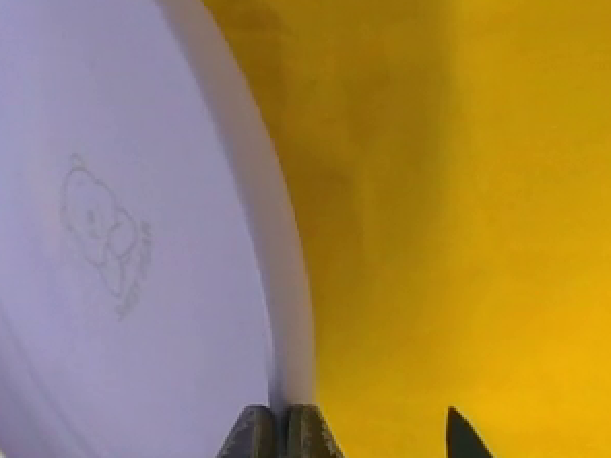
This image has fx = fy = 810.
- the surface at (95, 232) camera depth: 0.20 m
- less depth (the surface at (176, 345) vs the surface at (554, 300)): the surface at (176, 345)
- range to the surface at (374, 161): 0.23 m
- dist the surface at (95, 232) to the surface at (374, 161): 0.08 m
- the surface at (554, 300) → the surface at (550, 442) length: 0.05 m
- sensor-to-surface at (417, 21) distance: 0.21 m
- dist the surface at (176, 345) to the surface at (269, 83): 0.08 m
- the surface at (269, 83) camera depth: 0.23 m
